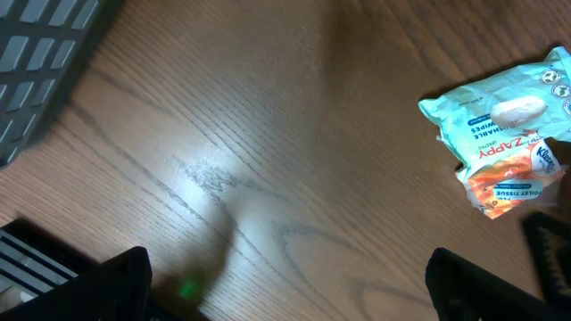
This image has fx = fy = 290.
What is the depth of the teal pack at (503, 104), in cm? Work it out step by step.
True size ~ 6.8 cm
Edges: (493, 76), (521, 149)
Apparent size = sqrt((521 - 493)**2 + (149 - 76)**2) = 78 px
Depth = focal length * true size / apparent size = 290 * 6.8 / 78 = 25.3 cm
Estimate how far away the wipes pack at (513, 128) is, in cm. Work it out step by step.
True size ~ 11.7 cm
Edges: (493, 76), (539, 195)
Apparent size = sqrt((539 - 493)**2 + (195 - 76)**2) = 128 px
Depth = focal length * true size / apparent size = 290 * 11.7 / 128 = 26.5 cm
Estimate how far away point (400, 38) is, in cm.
25.9
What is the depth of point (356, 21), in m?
0.26
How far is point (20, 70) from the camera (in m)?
0.20
